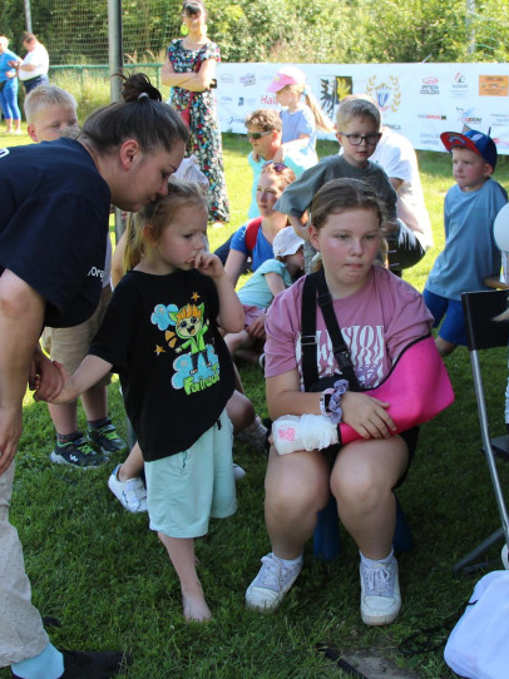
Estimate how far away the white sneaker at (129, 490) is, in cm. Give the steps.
Opposite edges: (116, 466), (145, 512)
True size across the line of sight ≈ 22.0 cm
Size in the image = sqrt((145 - 116)^2 + (512 - 466)^2) = 54 px
Focal length ≈ 860 px
Depth = focal length * true size / size in the image = 860 * 22.0 / 54 = 350.4 cm
